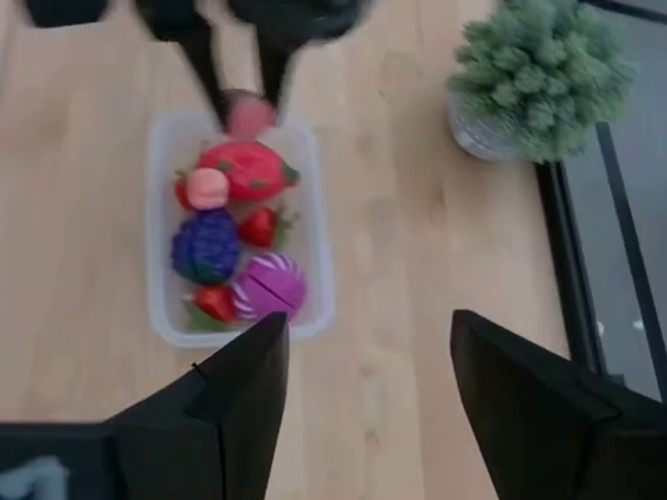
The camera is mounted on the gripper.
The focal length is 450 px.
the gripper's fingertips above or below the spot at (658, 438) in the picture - above
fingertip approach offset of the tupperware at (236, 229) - 21.6cm
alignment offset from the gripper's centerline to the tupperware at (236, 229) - 7.5cm to the left, 4.3cm down
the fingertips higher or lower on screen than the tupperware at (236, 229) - lower
